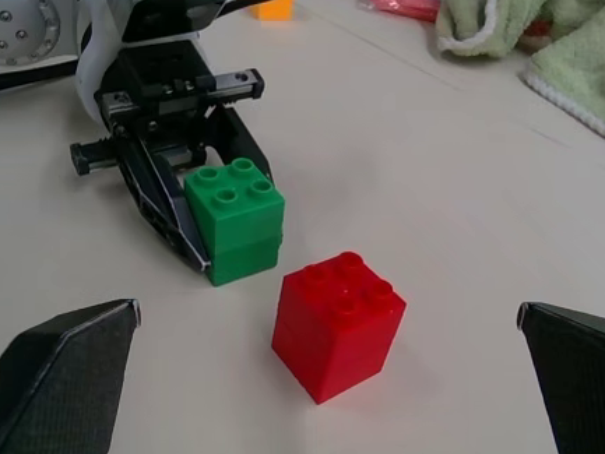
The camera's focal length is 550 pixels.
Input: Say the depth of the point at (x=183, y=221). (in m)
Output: 0.229
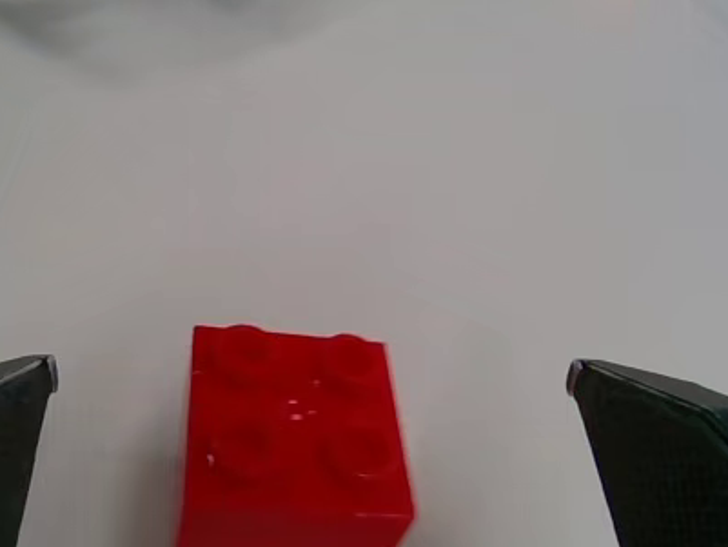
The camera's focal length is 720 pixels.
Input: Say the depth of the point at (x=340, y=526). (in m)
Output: 0.097
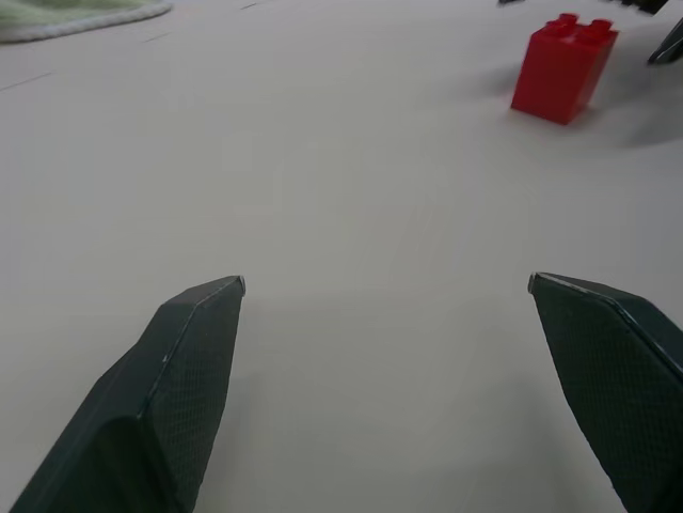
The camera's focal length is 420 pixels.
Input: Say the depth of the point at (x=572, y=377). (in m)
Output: 0.084
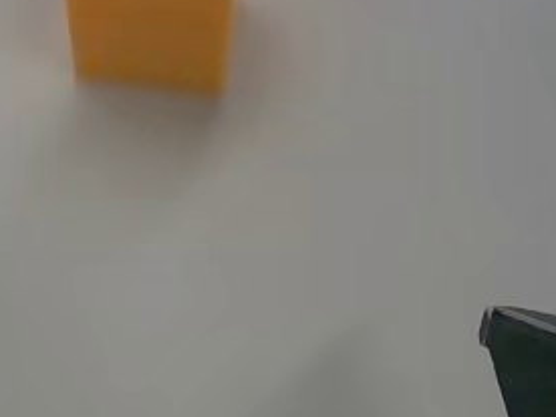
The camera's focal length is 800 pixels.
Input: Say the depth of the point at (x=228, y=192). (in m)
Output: 0.146
